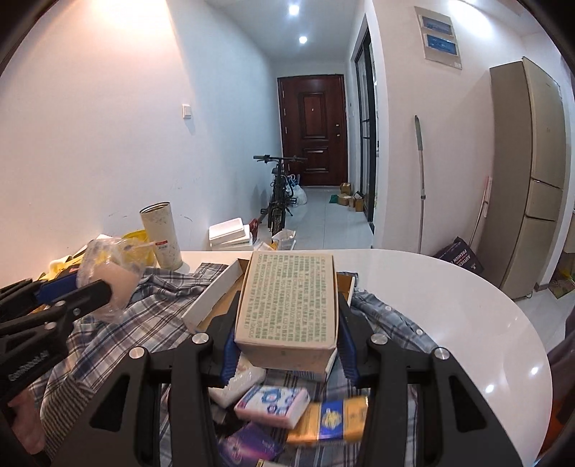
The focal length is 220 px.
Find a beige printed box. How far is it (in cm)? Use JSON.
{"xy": [287, 298], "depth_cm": 9.0}
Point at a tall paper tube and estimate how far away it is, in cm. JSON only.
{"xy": [161, 235], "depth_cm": 46.9}
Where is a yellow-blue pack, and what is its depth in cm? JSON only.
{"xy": [328, 419], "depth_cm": 16.9}
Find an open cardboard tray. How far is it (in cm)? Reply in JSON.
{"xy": [210, 300], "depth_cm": 37.5}
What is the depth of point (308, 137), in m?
3.724
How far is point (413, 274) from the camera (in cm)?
43.8
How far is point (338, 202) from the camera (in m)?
3.181
